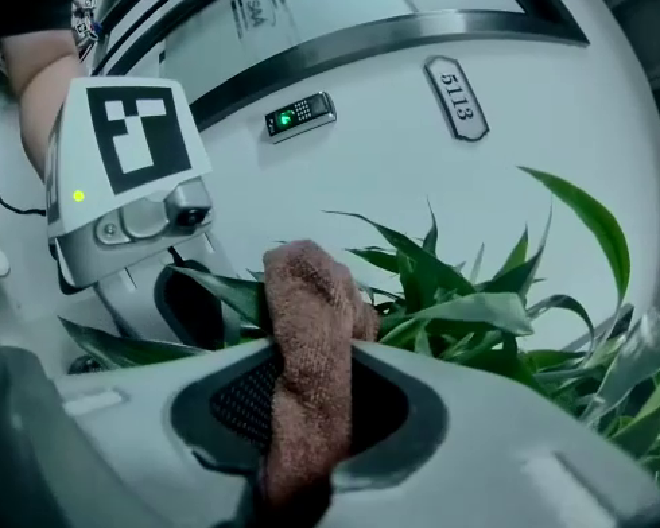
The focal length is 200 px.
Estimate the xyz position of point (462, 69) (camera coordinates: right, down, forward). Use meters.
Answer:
(0.389, -0.522, 0.361)

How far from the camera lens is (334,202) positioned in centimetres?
50.4

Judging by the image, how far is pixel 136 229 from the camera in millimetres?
78

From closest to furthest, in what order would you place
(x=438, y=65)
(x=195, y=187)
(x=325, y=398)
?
(x=325, y=398), (x=195, y=187), (x=438, y=65)

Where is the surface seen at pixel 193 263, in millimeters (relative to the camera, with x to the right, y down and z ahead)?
(-92, 2, 121)

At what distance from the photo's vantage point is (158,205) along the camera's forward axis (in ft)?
0.287

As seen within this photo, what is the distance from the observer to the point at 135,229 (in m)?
0.077

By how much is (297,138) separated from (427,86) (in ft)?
1.275

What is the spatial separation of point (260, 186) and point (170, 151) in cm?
48.8

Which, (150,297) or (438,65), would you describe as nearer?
(150,297)

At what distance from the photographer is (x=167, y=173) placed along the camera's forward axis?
0.264 ft

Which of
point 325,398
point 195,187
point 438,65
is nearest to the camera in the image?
point 325,398

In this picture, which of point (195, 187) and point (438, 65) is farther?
point (438, 65)

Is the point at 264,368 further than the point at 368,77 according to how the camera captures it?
No

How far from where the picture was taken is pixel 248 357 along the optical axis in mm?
80

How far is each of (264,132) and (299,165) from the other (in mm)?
153

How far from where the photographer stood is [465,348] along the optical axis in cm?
19.9

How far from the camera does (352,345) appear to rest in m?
0.090

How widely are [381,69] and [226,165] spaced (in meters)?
0.535

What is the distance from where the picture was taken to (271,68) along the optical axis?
0.441 m

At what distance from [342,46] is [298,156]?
361 mm

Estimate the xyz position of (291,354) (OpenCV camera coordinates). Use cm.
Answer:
(-1.5, 3.8, 8.1)

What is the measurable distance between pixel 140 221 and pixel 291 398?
0.113 metres
